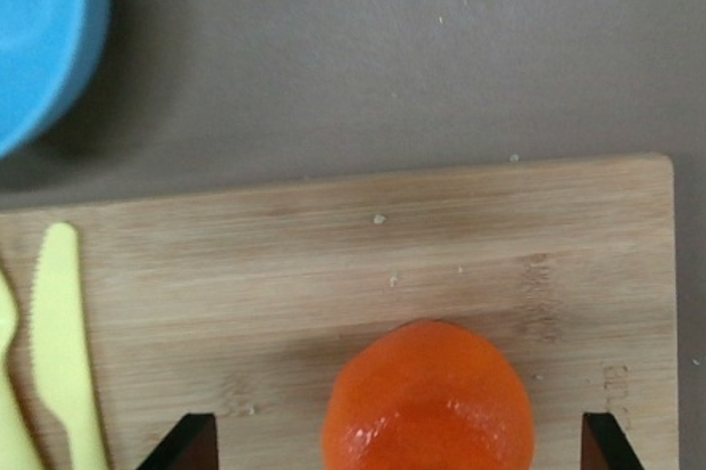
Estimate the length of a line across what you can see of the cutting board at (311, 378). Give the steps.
Real size ≈ 26.0 cm
Endpoints: (19, 395), (674, 357)
Size in the image = √((674 − 19)² + (395 − 357)²) = 656 px
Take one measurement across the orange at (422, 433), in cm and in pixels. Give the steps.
Real size ≈ 6.9 cm
Endpoints: (329, 409), (529, 462)
Size in the image = √((529 − 329)² + (462 − 409)²) = 207 px
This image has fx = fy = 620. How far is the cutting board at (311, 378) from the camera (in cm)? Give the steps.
Depth = focal length × real size / size in the image = 620 × 26.0 / 656 = 24.6 cm
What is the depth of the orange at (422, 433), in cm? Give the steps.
Depth = focal length × real size / size in the image = 620 × 6.9 / 207 = 20.7 cm
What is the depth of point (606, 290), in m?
0.24
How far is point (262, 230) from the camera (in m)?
0.24
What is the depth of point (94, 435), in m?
0.24
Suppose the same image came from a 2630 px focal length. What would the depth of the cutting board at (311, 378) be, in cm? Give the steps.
Depth = focal length × real size / size in the image = 2630 × 26.0 / 656 = 104.2 cm
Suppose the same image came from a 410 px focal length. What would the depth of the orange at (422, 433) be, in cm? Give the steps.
Depth = focal length × real size / size in the image = 410 × 6.9 / 207 = 13.7 cm
